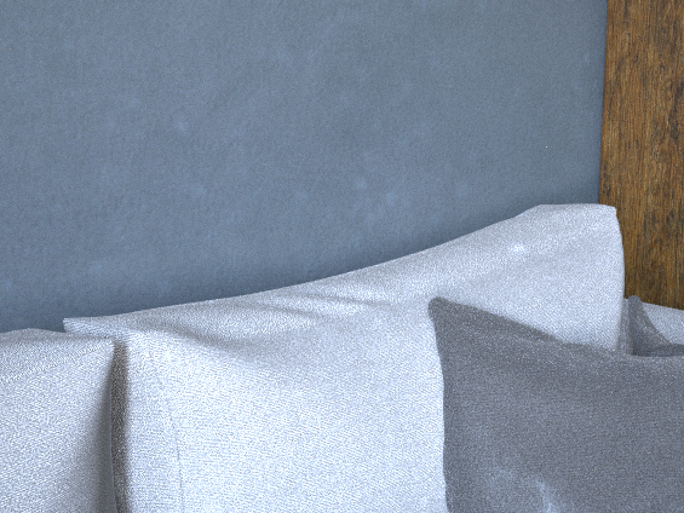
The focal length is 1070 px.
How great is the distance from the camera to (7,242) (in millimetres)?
1274

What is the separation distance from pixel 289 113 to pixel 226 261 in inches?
9.0

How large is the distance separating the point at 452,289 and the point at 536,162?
636 millimetres

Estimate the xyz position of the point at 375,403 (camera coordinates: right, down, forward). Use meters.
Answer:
(0.04, 0.16, 1.18)

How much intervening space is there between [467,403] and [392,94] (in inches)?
24.6

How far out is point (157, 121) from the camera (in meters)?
1.38

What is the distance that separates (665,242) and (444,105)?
1.77 feet

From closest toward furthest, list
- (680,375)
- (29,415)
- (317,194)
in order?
(29,415) → (680,375) → (317,194)

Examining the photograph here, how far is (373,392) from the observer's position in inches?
46.7

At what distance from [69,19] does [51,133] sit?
13 centimetres

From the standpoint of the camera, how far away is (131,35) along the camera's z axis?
1336mm

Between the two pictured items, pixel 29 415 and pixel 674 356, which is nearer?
pixel 29 415

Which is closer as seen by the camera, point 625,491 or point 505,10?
point 625,491

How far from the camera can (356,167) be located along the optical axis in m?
1.64

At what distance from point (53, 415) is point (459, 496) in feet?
1.48

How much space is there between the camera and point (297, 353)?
1166 mm

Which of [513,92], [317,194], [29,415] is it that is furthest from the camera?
[513,92]

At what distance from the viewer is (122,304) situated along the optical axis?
1395 millimetres

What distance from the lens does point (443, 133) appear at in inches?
69.2

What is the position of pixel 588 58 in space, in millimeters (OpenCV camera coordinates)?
(468, -375, 2004)

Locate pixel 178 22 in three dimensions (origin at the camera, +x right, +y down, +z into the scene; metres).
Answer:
(-0.21, -0.30, 1.38)

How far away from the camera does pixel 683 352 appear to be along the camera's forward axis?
1.43 m

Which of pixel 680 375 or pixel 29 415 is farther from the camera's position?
pixel 680 375
